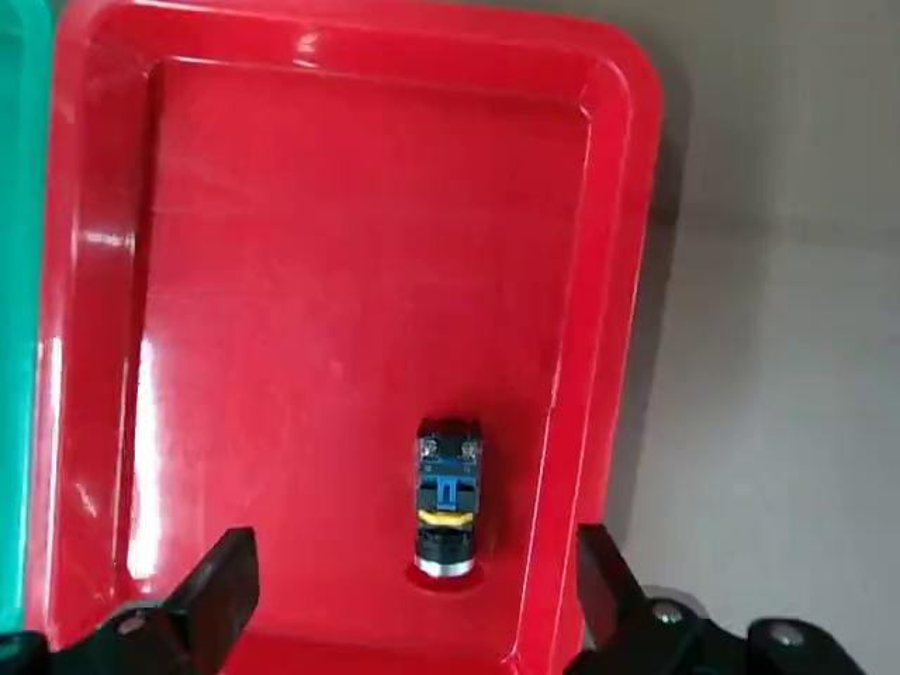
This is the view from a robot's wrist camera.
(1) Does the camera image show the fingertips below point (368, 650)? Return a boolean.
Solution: false
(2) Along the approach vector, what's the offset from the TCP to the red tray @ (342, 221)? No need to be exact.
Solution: about 0.12 m
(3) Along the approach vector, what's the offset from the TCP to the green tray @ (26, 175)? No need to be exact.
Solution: about 0.10 m
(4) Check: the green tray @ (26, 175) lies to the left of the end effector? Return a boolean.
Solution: true
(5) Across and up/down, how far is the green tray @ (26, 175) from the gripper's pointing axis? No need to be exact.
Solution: left 0.18 m; up 0.12 m
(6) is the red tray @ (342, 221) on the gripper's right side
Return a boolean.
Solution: false
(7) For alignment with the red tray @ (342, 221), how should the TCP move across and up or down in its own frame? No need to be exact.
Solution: left 0.05 m; up 0.10 m
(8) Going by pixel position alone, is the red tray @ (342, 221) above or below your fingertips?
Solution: above
